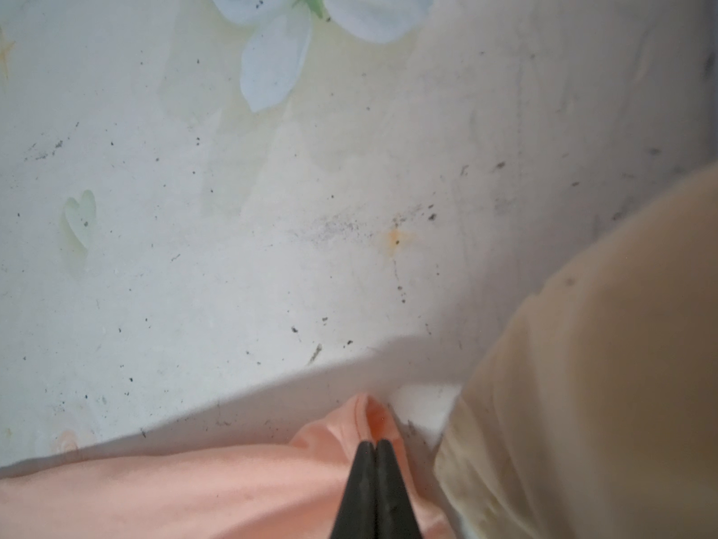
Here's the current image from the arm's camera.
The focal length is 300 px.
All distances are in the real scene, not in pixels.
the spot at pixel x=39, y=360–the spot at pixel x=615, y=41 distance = 363 millimetres
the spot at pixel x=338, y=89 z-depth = 126 millimetres
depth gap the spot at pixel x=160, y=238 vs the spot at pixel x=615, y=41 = 84 millimetres
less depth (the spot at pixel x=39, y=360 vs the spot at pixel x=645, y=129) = The spot at pixel x=645, y=129
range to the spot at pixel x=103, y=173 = 190 millimetres
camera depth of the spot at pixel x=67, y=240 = 209 millimetres
